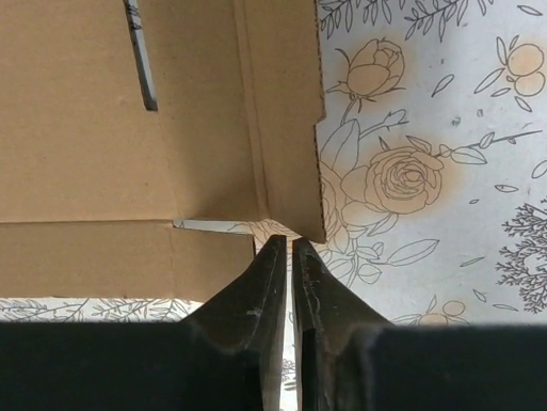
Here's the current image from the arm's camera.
how far between the spot at pixel (328, 63) and the spot at pixel (314, 177)
Answer in centimeters.
about 3.6cm
How much is the distance from the spot at pixel (113, 84) to the spot at pixel (33, 263) in centimeters?
about 8.9cm
How far into the scene is the spot at pixel (113, 84), counting from the camera in centimeters?
about 15.3cm
How far is the spot at pixel (33, 263) beyond the spot at pixel (377, 61) as seen from the camera in centimeters?
about 5.5cm
The spot at pixel (153, 330) is how far from the camera in centimeters?
about 3.7cm
Can you measure the spot at pixel (430, 38) to the spot at pixel (153, 330) in centimeters?
about 12.6cm
